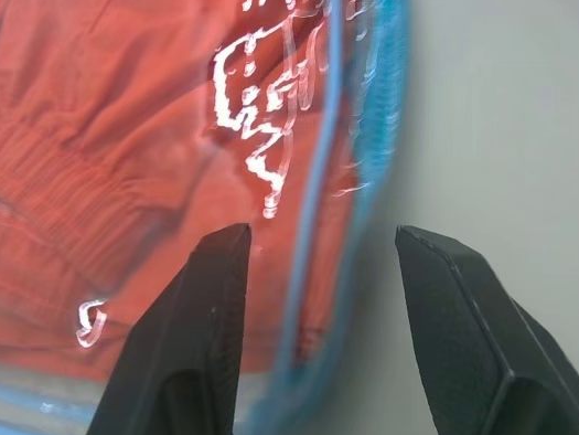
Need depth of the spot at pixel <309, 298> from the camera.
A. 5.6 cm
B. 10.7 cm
B
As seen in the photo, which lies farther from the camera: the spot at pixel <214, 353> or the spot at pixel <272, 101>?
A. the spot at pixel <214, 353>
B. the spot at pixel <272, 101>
B
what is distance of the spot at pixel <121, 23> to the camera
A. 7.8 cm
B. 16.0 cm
B
